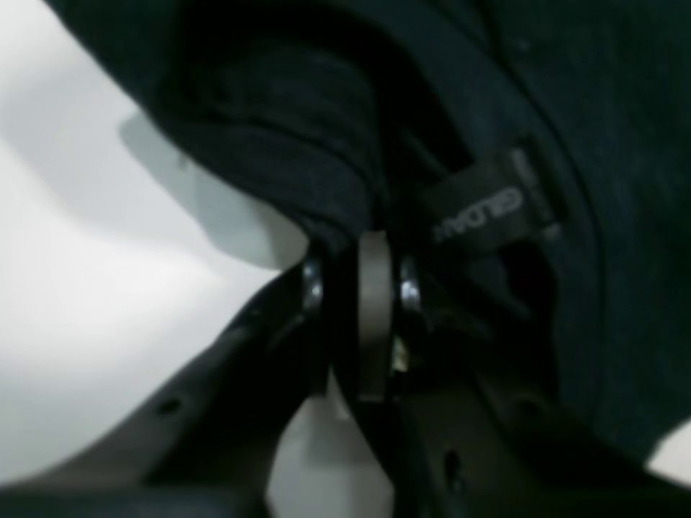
What's the z-distance of the spot at pixel 491,231 from the camera? No need to be exact. 124 mm.
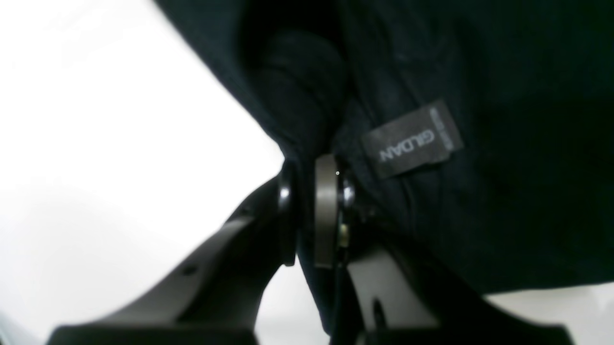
What's the z-distance of the spot at pixel 206,293 from the camera? No need to be exact. 54 mm.
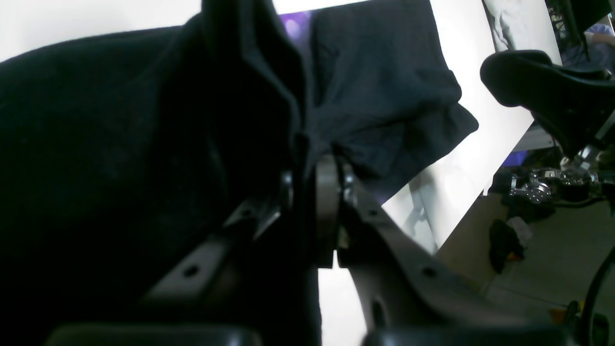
What's the z-distance of the spot at pixel 398,88 from the camera? No need to be exact. 257 mm.
